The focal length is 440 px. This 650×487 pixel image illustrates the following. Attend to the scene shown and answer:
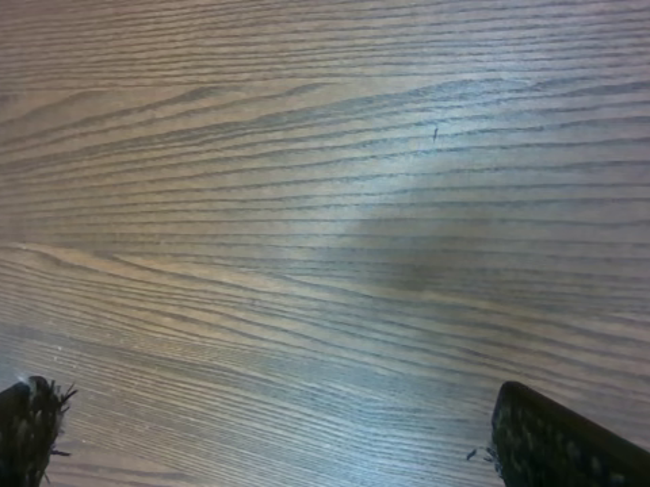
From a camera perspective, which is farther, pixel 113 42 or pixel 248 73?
pixel 113 42

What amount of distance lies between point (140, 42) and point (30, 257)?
19.5 cm

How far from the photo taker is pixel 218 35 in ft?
0.904

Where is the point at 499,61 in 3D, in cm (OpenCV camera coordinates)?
(9.1, -9.6, 24.0)

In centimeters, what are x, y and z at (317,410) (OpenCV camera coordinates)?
(-0.6, 11.0, 29.0)

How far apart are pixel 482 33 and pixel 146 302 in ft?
0.902

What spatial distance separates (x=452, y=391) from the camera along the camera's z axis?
0.876ft

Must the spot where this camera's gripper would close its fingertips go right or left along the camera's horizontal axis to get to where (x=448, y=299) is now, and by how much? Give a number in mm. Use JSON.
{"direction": "right", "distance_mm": 80}

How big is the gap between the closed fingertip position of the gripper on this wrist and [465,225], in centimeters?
18.7

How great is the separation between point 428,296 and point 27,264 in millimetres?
314

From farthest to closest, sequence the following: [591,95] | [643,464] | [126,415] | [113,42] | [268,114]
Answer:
1. [126,415]
2. [113,42]
3. [268,114]
4. [591,95]
5. [643,464]

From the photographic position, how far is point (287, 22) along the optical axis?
0.264 meters

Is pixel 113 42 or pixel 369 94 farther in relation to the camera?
pixel 113 42

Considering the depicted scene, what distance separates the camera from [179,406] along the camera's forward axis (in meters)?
0.317

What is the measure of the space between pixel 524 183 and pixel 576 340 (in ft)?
0.290

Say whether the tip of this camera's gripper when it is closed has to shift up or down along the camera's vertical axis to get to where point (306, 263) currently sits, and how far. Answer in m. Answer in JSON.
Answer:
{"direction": "up", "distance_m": 0.022}

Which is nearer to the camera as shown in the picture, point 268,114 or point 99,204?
point 268,114

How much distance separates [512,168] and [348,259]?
0.338ft

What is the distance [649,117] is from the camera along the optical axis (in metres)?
0.228

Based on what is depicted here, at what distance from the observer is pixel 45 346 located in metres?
0.344

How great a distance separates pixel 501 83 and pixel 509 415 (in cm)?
19.9

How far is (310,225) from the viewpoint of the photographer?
27.6 cm

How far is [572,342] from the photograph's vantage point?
24.8 cm

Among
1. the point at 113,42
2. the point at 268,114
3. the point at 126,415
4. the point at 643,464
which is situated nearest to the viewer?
the point at 643,464

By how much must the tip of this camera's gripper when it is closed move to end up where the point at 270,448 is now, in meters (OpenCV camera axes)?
(-0.029, 0.108, 0.208)

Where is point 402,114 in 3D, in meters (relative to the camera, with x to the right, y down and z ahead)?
(0.044, -0.074, 0.255)

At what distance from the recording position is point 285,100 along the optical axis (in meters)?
0.270
